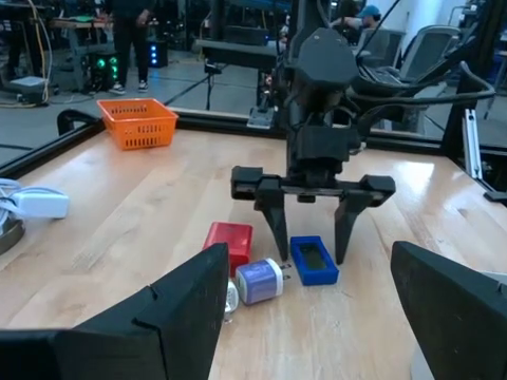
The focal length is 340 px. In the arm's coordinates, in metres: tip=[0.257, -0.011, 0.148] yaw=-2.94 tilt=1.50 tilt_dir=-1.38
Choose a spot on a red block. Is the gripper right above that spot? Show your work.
Red block: pixel (226, 232)
Spot straight below the gripper: below the picture
Offset right in the picture ≈ -0.051 m
Offset up in the picture ≈ 0.217 m
Picture right, in the arm's axes = (cos(yaw), sin(yaw)) = (cos(-2.94), sin(-2.94)) = (-0.980, -0.200)
Picture up, in the arm's axes = (-sin(yaw), cos(yaw)) = (0.200, -0.980)
Move = offset right * picture right + offset up * picture up = -0.051 * (-0.980, -0.200) + 0.217 * (0.200, -0.980) = (0.093, -0.202) m
New position = tip + move = (0.257, -0.011) + (0.093, -0.202) = (0.350, -0.213) m
Length of the move = sqrt(0.093^2 + (-0.202)^2) = 0.222 m
Lined up (within 0.02 m)? 0.222 >= 0.02, so no
